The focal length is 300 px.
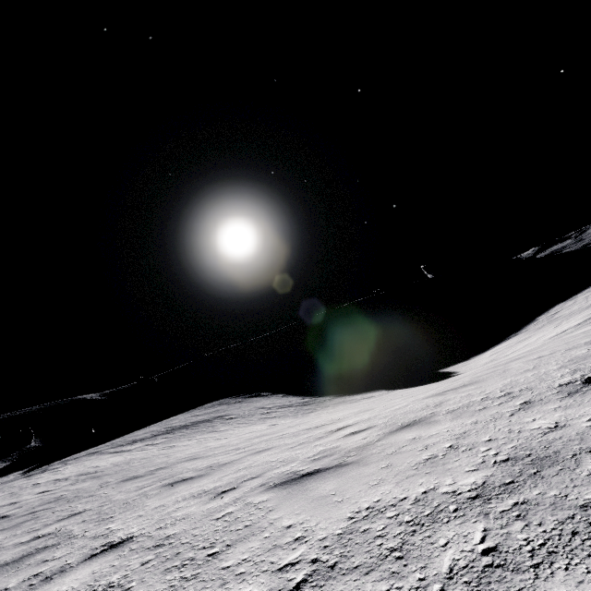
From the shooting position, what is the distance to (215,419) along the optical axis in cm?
2841

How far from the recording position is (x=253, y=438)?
38.6 ft

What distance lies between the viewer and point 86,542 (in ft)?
12.9

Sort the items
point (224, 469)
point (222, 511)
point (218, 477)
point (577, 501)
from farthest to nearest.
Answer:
1. point (224, 469)
2. point (218, 477)
3. point (222, 511)
4. point (577, 501)

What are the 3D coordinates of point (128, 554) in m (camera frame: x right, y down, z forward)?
(-1.65, 2.56, 2.92)

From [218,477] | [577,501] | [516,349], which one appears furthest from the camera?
[516,349]

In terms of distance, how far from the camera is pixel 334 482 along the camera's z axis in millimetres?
2902

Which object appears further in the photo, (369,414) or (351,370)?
(351,370)

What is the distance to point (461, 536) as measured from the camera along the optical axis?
4.93ft

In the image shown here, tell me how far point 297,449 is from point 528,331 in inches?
1211

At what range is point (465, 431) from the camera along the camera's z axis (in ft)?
10.1

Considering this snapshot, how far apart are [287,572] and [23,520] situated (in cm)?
945

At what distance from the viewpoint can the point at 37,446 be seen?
50.8 m

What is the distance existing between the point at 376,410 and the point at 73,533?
6780mm

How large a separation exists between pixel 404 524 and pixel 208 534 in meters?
1.92

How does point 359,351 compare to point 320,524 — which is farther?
point 359,351

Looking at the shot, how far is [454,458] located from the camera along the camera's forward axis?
2477 millimetres

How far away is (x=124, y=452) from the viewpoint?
19125 millimetres

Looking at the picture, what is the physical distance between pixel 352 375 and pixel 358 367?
4.22m

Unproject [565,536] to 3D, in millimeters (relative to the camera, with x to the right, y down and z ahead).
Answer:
(1171, 1043, 1281)

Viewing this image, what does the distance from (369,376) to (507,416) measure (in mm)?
36592

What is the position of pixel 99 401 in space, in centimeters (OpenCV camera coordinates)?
(-5205, 2804, 7838)

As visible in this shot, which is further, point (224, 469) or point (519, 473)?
point (224, 469)
